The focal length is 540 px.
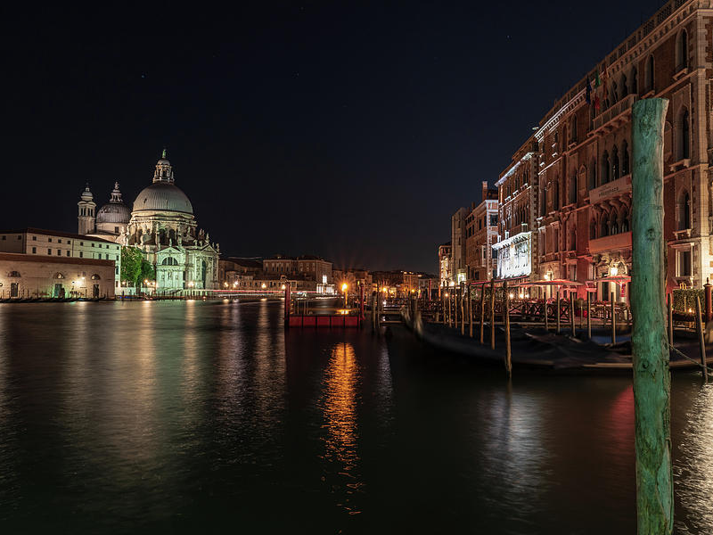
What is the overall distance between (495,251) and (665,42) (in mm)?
33007

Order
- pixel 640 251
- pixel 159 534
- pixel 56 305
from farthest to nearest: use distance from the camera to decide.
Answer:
pixel 56 305 → pixel 159 534 → pixel 640 251

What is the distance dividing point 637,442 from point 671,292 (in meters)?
20.6

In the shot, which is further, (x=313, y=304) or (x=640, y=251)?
(x=313, y=304)

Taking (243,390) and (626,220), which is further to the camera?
(626,220)

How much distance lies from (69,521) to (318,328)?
26.6 metres

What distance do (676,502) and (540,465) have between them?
1.83 m

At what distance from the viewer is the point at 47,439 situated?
29.6 feet

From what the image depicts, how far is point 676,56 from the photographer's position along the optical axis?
78.2 feet

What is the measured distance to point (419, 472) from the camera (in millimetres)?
7468

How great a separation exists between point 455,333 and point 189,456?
48.2ft

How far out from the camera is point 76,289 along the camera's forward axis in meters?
80.2

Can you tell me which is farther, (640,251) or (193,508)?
(193,508)

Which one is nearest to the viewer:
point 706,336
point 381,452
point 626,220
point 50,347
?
point 381,452

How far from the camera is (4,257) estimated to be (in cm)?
6981

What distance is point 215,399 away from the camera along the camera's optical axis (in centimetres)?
1224

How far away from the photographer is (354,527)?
19.1ft

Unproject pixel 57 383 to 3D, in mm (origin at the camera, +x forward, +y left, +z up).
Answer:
(13920, 7601, -2960)

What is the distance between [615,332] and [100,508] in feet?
59.5

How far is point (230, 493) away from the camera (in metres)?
6.76

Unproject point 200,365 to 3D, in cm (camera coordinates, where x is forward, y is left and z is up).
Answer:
(1739, 498, -311)

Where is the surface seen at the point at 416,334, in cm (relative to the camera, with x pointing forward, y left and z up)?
(2597, -289, -323)

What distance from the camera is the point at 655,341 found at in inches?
179
